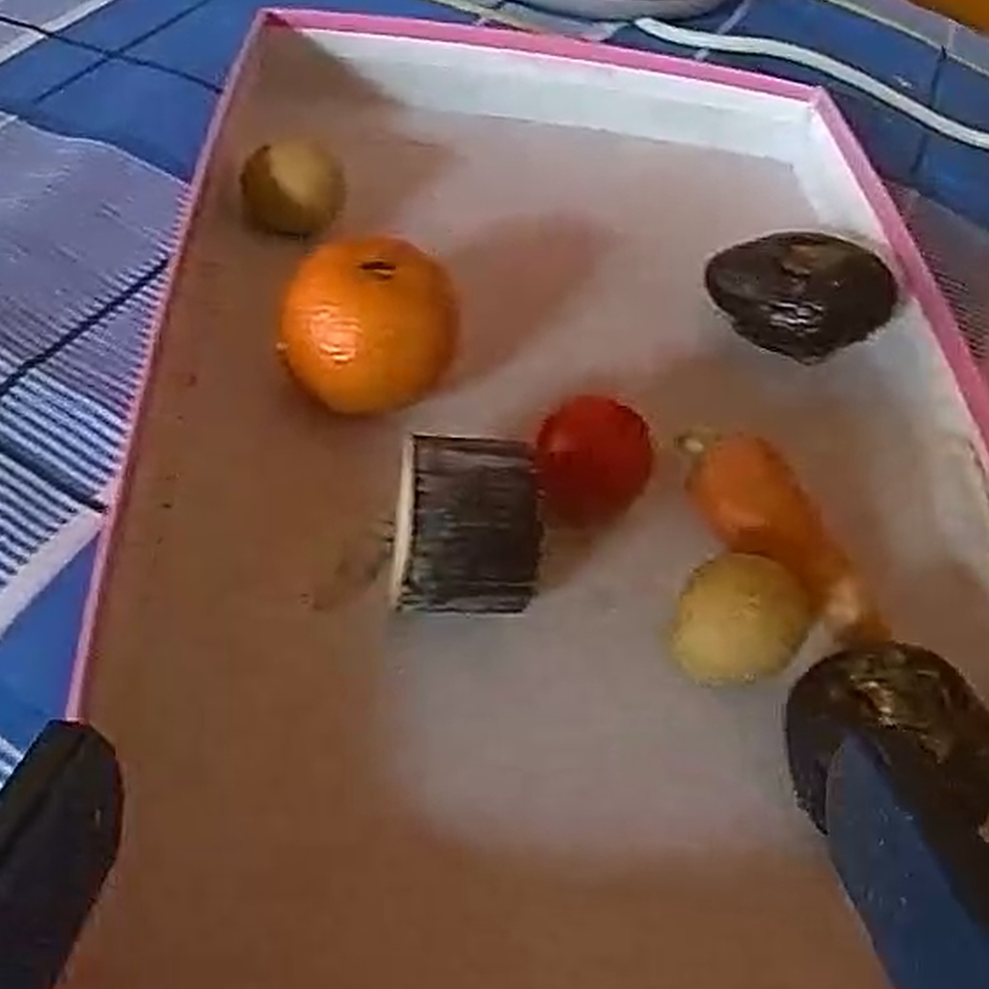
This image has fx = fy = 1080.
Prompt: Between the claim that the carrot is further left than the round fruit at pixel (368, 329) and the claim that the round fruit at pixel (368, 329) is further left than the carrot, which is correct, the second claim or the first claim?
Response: the second claim

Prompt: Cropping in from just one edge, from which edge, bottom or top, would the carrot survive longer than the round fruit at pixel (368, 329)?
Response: top

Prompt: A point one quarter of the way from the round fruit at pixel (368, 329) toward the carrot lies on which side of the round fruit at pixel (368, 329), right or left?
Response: right

